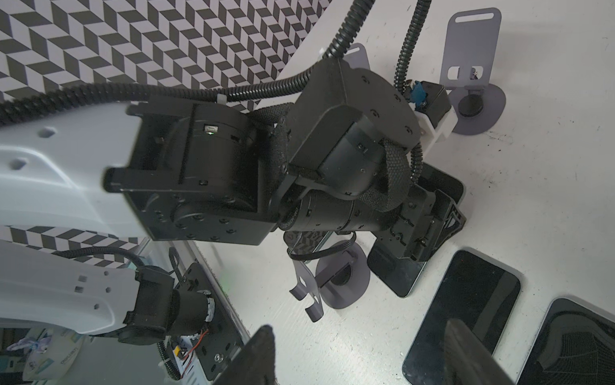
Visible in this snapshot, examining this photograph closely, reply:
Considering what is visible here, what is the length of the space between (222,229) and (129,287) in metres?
0.287

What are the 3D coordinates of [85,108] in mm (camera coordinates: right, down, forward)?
(-117, -43, 167)

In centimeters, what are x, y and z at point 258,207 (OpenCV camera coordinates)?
(-3.0, 1.0, 18.4)

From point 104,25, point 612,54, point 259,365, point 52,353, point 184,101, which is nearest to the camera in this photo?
point 259,365

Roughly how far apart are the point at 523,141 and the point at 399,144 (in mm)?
259

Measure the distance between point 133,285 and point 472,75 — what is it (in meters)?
0.499

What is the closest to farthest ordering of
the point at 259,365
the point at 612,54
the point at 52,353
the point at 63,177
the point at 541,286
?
the point at 259,365, the point at 63,177, the point at 541,286, the point at 612,54, the point at 52,353

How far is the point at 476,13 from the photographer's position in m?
0.269

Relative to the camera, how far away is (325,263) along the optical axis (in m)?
0.385

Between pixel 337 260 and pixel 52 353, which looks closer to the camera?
pixel 337 260

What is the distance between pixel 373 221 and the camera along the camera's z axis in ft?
0.769

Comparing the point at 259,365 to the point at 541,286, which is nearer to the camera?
the point at 259,365

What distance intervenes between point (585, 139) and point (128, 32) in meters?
0.733

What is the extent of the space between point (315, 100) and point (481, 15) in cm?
26.6

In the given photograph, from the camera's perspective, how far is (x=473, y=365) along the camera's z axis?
0.208 ft

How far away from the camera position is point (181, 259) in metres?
0.594

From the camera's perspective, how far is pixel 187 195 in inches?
6.25

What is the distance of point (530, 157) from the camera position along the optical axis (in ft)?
0.906

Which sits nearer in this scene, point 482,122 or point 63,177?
point 63,177

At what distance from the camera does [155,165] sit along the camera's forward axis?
0.161 m

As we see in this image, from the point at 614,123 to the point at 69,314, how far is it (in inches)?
25.55

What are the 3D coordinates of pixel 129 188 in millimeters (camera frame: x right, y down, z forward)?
(-87, -1, 150)

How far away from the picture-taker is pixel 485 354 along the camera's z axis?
64mm
